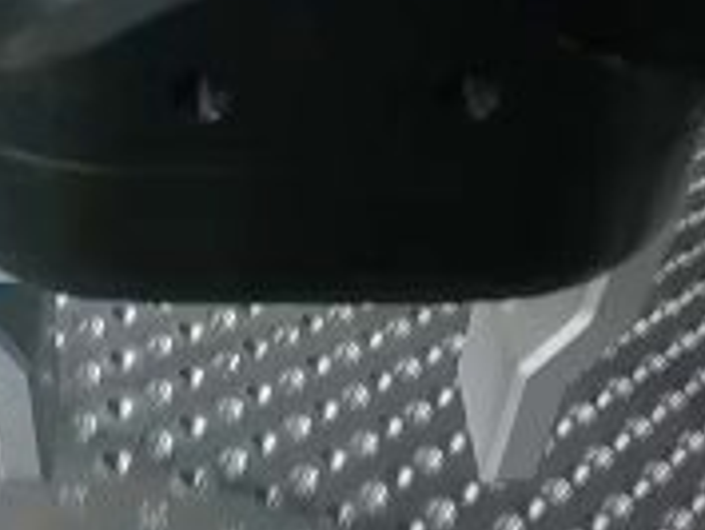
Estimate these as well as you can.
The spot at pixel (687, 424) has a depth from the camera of 41.5 centimeters.
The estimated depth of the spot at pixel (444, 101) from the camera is 8.2 centimeters.
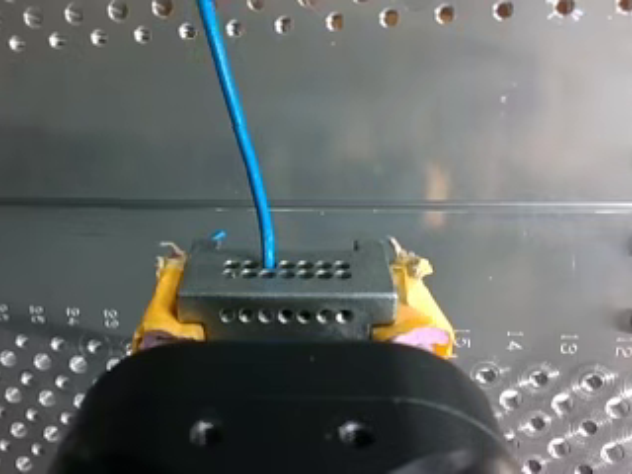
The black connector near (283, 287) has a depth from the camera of 11.6 centimeters.
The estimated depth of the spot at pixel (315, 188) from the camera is 24.4 centimeters.
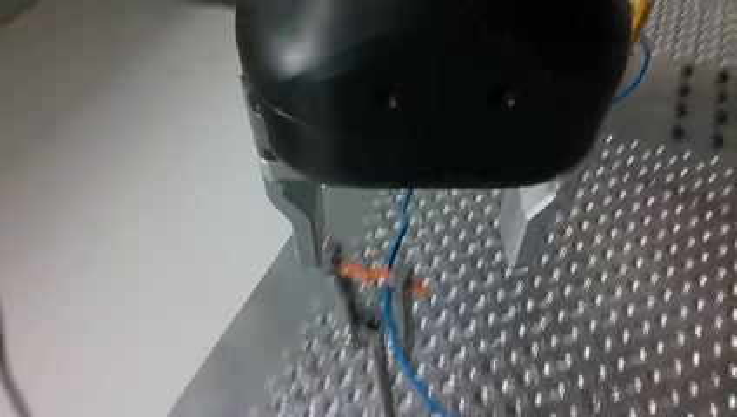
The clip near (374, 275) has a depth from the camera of 37.3 centimeters.
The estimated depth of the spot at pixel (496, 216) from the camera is 38.9 centimeters.
